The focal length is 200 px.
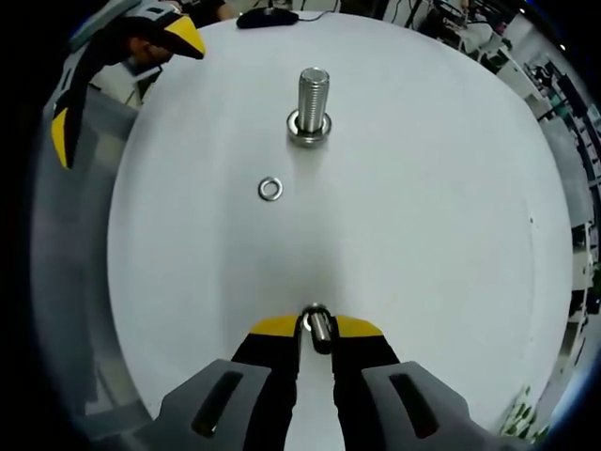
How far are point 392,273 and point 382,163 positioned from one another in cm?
9.4

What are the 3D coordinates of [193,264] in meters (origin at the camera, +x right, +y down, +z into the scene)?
(-0.089, 0.027, 0.138)

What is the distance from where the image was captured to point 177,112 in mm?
162

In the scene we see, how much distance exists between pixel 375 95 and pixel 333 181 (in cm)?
12.4

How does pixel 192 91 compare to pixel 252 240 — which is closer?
pixel 252 240

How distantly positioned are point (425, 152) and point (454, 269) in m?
0.117

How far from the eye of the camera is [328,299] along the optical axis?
138mm

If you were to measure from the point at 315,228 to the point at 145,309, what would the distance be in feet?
0.571

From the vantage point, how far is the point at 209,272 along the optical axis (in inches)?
5.41

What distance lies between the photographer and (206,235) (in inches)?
5.59

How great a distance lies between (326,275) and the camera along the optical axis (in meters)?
0.141

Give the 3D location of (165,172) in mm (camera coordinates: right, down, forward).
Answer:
(-134, -55, 149)

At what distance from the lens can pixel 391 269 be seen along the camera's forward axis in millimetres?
144

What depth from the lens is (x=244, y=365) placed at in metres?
0.058

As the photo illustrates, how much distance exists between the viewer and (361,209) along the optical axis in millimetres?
151

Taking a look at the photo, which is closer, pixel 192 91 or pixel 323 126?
pixel 323 126

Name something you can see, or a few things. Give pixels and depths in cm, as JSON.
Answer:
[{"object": "small bolt", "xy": [319, 330], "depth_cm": 12.6}]
